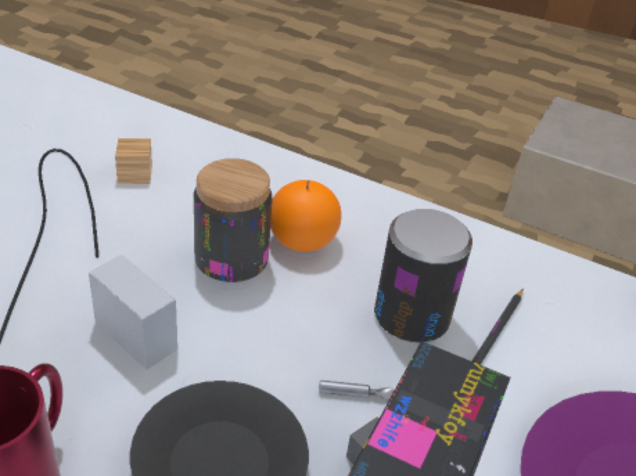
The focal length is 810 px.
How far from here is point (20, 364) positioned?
710 millimetres

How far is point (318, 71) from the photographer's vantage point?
8.267 feet

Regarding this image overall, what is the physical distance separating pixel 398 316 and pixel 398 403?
0.285 meters

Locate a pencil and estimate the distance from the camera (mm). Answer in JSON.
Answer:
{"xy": [498, 328], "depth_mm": 789}

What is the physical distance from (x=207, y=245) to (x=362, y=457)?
384 millimetres

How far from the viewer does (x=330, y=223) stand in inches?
32.43

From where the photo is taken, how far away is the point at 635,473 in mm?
682

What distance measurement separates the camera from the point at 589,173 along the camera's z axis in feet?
6.107

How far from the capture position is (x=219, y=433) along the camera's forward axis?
0.671 metres

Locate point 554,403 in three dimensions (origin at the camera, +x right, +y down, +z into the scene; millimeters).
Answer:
(209, 147, 736)

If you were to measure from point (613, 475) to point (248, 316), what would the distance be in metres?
0.344

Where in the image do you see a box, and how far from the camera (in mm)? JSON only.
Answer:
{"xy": [135, 310], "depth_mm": 683}

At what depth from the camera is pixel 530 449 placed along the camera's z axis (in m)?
0.676

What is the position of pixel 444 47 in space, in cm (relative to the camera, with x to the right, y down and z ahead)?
(41.3, -62.8, 270.2)

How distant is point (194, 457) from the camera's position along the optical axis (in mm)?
651

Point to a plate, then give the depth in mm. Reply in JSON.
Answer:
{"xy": [219, 457], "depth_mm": 654}
